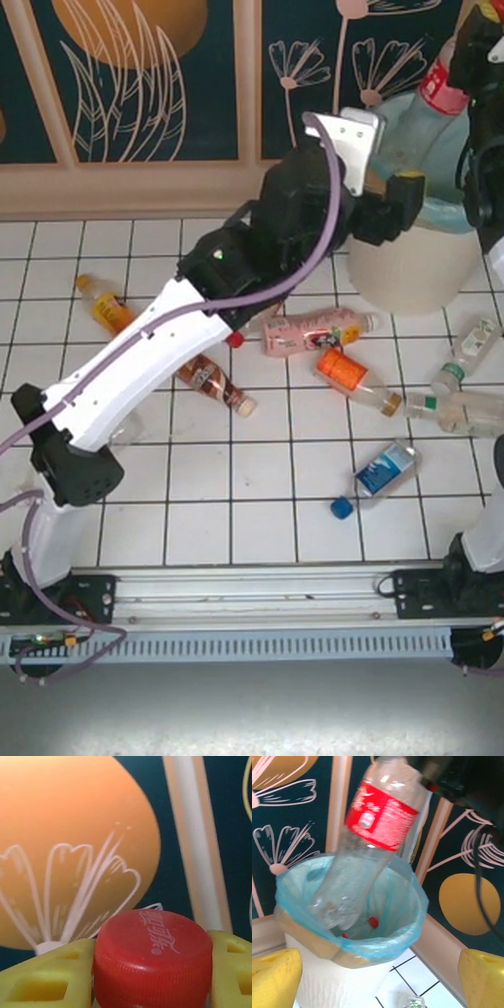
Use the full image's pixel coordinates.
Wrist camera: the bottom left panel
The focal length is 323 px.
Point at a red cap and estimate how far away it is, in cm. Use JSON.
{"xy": [152, 951], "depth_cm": 7.4}
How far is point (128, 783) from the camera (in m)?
0.351
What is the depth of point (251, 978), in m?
0.070
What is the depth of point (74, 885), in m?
0.370
